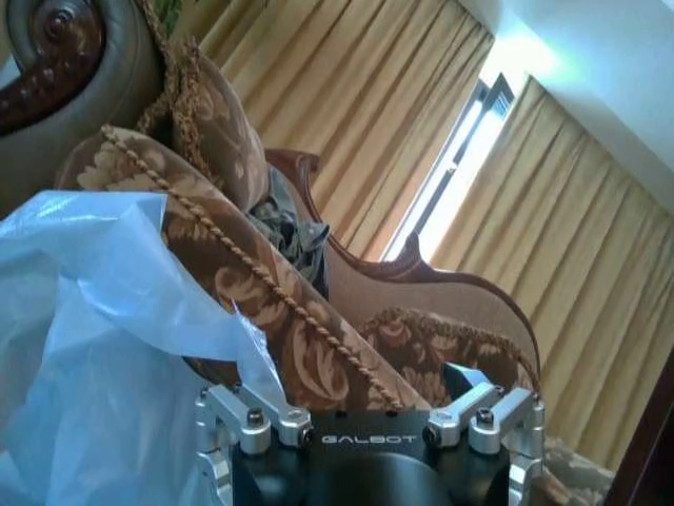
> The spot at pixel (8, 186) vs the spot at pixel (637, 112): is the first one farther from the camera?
No.
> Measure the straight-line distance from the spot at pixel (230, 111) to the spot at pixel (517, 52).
2.32 meters.
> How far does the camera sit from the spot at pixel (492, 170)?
2.42 meters.
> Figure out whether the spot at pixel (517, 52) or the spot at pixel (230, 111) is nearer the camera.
The spot at pixel (230, 111).
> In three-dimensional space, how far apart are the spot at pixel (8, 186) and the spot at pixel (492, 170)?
2.48 meters.
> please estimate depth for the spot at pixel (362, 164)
2.36 meters.
